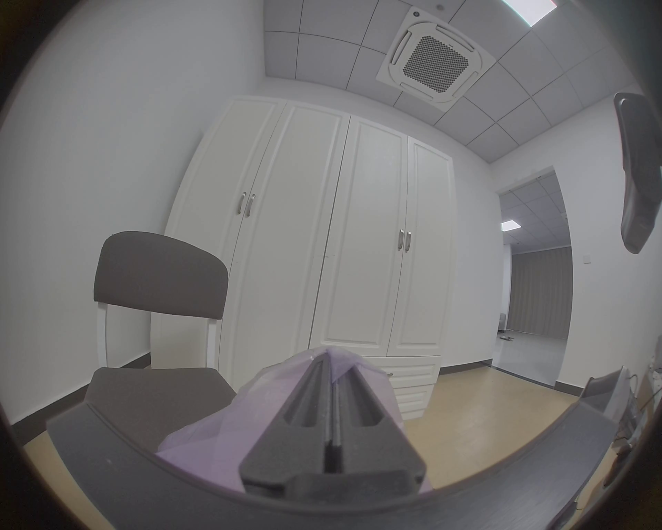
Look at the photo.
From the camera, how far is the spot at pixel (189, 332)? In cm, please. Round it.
approx. 66 cm
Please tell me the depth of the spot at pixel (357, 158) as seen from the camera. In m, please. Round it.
approx. 0.87 m
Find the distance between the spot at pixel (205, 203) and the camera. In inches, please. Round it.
approx. 28 in
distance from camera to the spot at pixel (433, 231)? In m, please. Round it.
approx. 0.93 m
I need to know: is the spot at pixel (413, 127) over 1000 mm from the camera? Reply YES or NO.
YES
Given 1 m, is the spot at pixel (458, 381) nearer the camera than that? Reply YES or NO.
NO
